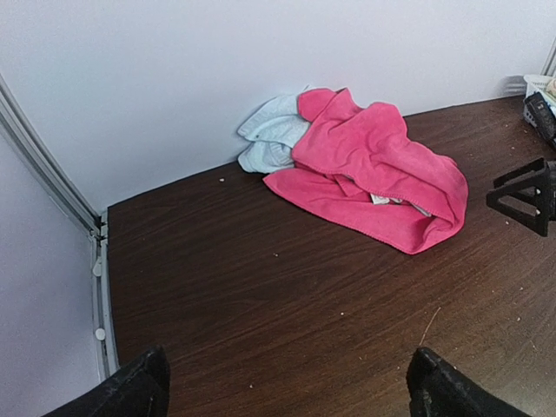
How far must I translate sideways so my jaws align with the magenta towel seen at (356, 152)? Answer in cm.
right by 9.5 centimeters

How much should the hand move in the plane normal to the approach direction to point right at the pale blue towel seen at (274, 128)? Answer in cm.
left by 2.0 centimeters; up by 3.5 centimeters

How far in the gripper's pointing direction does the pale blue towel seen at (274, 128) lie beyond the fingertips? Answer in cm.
37.0 centimeters

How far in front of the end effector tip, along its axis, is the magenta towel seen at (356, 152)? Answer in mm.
332 millimeters

